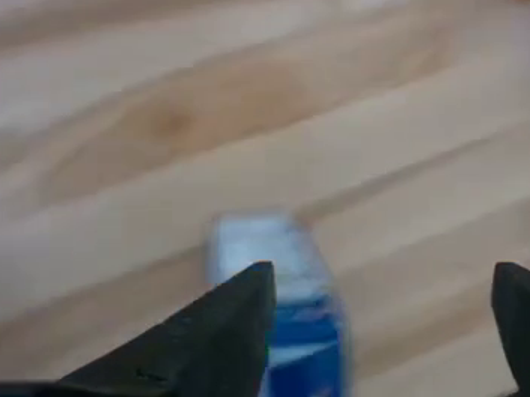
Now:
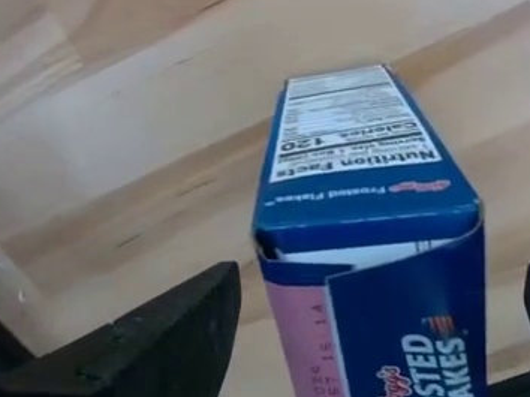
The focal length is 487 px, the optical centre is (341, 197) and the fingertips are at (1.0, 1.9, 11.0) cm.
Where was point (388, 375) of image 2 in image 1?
out of view
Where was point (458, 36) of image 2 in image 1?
[340, 194]
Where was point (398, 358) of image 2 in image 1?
out of view
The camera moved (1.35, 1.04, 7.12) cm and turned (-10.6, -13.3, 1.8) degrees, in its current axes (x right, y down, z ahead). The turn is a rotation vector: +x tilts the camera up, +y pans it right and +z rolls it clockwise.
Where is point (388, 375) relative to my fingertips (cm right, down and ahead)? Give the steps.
Match in image 1: out of view, so can't triangulate
Depth by eye ≈ 9.5 cm
Right of the camera = (x − centre x) × depth / focal length = (388 − 341) × 9.5 / 487 = 0.9 cm
Down from the camera = (y − centre y) × depth / focal length = (375 − 197) × 9.5 / 487 = 3.5 cm
Offset = (right, down, depth) − fingertips = (0.9, 3.5, 9.5) − (1.0, 1.9, 11.0) = (-0.1, 1.6, -1.5) cm
Between the fingers? yes
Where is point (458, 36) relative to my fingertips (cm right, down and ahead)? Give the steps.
Match in image 1: (340, 194)
Lens distortion: small
With the camera's turn undone = (340, 194) rotated by (10.6, 13.3, -1.8) degrees = (455, 99)
Parallax in y = 99 − 36 = 63 px
Pixels from centre = 99 − 197 = -98 px
Depth = (focal length × move down − pixels from centre × move ahead) / parallax = (487 × 1.04 − (-98) × 7.12) / 63 = (506.48 − (-697.76)) / 63 = 1204.24 / 63 = 19.1 cm
Right of the camera = (x − centre x) × depth / focal length = (458 − 341) × 19.1 / 487 = 4.6 cm
Down from the camera = (y − centre y) × depth / focal length = (36 − 197) × 19.1 / 487 = -6.3 cm
Offset = (right, down, depth) − fingertips = (4.6, -6.3, 19.1) − (1.0, 1.9, 11.0) = (3.6, -8.2, 8.1) cm
Between the fingers? no
